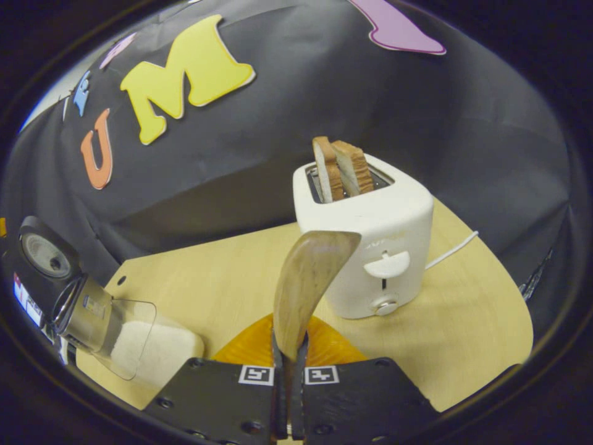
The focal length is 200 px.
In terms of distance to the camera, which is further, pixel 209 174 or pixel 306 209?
pixel 209 174

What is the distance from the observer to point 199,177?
0.399 meters

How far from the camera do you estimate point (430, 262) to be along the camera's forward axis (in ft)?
0.789

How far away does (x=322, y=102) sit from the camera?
0.876ft

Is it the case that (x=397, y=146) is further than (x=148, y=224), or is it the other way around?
(x=148, y=224)

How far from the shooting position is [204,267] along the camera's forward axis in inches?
17.08

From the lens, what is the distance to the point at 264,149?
342 mm

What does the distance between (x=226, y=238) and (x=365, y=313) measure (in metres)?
0.444

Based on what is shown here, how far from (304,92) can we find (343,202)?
0.232 m

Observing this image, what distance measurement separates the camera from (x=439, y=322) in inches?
6.40

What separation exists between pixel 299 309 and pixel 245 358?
0.129 ft

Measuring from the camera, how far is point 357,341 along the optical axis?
187 millimetres

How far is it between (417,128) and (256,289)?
1.402ft

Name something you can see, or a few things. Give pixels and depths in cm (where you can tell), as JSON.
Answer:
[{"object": "open rice cooker", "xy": [43, 259]}, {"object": "toaster", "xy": [370, 241], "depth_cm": 14.5}, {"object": "wooden spoon", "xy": [306, 278]}, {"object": "rice container", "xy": [142, 346]}]

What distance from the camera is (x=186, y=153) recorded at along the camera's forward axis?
1.211 ft

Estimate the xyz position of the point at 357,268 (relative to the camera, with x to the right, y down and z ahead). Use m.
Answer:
(0.051, 0.042, 0.158)

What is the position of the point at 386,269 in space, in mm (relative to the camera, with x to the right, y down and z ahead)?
(72, 41, 146)

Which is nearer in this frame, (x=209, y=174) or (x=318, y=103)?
(x=318, y=103)
